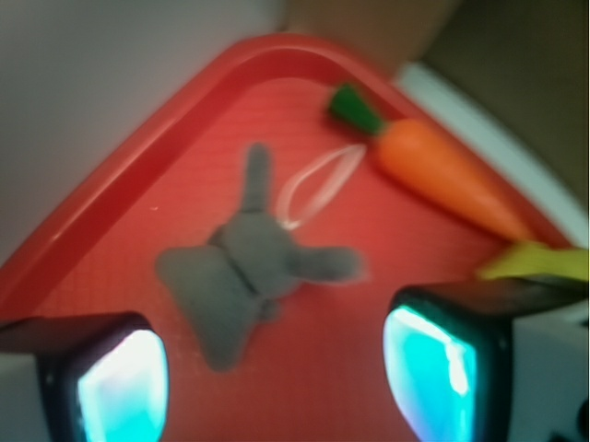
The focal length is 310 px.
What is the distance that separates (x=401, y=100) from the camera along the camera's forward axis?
0.137 meters

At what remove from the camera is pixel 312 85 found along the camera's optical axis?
0.512 ft

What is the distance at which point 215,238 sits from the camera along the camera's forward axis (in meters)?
0.135

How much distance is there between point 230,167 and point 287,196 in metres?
0.031

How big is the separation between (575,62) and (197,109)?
17.9 cm

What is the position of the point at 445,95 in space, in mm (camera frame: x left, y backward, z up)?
(-98, -174, 77)

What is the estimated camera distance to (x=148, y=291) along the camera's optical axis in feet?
0.433

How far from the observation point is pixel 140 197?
0.451 ft

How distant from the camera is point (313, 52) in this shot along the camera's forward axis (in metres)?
0.144

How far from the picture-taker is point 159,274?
132 mm

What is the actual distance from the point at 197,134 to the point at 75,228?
0.225 ft

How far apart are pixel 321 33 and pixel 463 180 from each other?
97 millimetres

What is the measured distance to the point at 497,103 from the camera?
165mm

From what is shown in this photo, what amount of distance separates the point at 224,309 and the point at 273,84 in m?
0.113

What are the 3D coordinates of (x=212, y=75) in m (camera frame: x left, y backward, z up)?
(0.033, -0.145, 0.073)

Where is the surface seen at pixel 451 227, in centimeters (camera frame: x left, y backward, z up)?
(-8.9, -15.6, -0.1)

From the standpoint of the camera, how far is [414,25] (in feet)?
0.389

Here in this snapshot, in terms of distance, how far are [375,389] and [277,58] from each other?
167 millimetres
